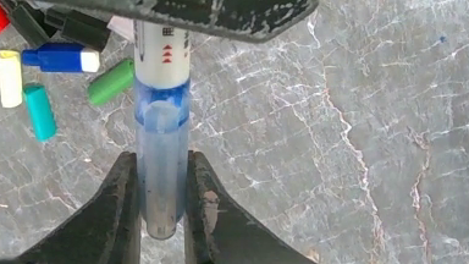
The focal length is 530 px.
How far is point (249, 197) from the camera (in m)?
0.314
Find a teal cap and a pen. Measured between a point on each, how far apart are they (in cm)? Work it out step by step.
Teal cap: pixel (42, 116), depth: about 29.8 cm
Pen: pixel (160, 40), depth: about 9.8 cm
Gap in the image plane: about 7.4 cm
Depth gap = 29.8 - 9.8 = 20.0 cm
Straight-line distance = sqrt(gap in the image plane^2 + depth gap^2) = sqrt(7.4^2 + 20.0^2) = 21.3 cm
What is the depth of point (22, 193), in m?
0.336
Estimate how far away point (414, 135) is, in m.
0.282
